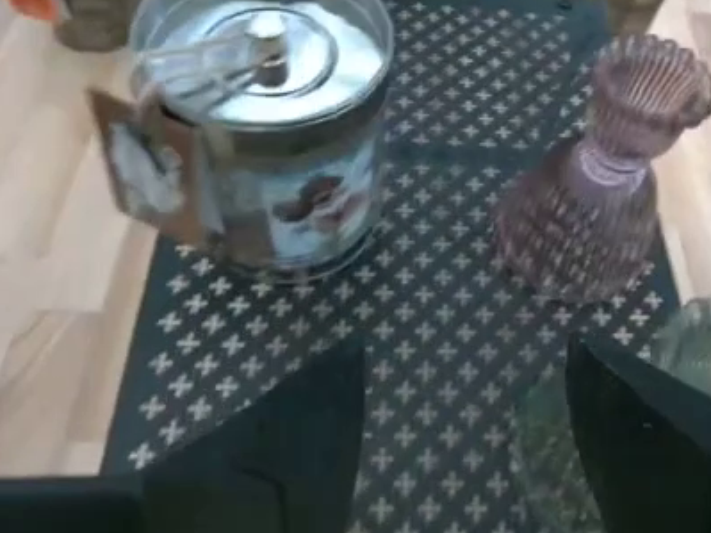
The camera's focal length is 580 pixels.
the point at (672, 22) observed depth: 52 centimetres.
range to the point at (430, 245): 24 centimetres.
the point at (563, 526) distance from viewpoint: 18 centimetres.
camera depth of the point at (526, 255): 23 centimetres.
